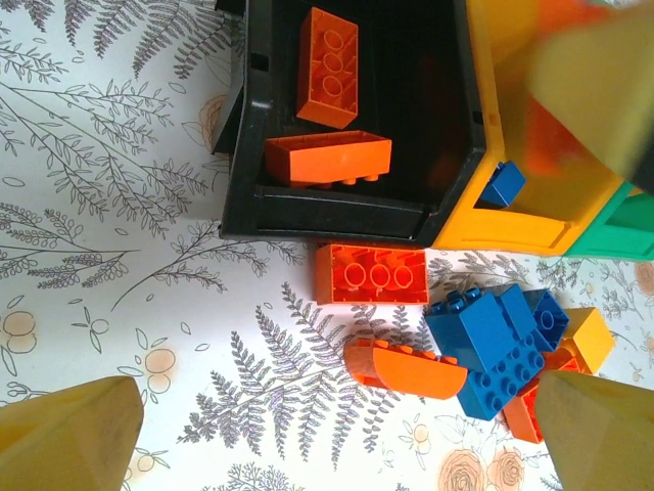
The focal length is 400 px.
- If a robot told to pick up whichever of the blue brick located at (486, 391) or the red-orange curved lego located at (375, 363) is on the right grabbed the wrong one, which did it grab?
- the red-orange curved lego
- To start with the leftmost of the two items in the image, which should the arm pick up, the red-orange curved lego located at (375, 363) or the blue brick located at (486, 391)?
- the red-orange curved lego
